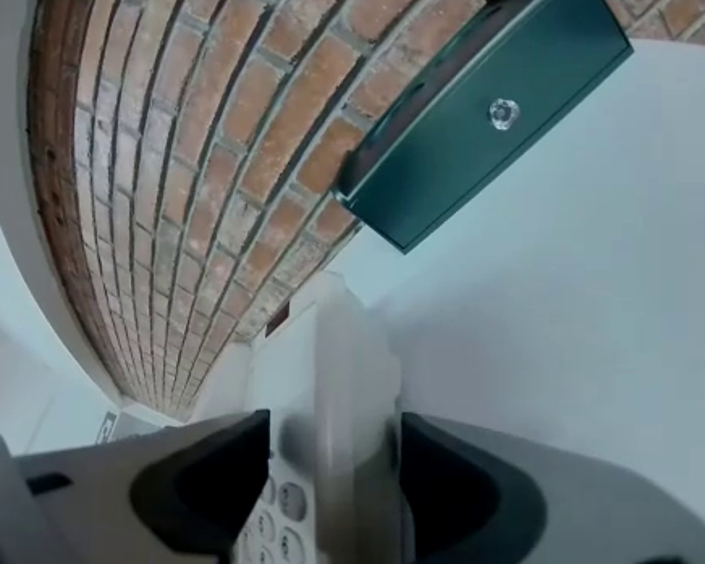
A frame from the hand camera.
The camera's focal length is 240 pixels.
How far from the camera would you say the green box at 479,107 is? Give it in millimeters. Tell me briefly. 127 millimeters, roughly.
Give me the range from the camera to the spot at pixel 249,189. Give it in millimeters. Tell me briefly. I'd estimate 324 millimeters.
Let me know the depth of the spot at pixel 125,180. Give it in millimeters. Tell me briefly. Maybe 310 millimeters.
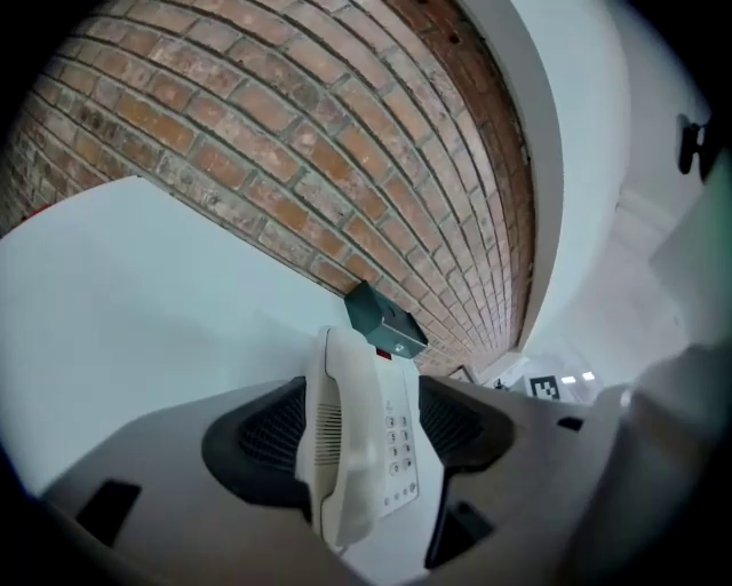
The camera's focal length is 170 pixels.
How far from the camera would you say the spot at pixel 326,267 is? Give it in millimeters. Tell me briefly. 390 millimeters, roughly.
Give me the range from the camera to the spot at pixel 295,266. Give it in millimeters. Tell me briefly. I'd estimate 364 millimeters.
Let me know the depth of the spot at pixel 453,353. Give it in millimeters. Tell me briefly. Maybe 1072 millimeters.
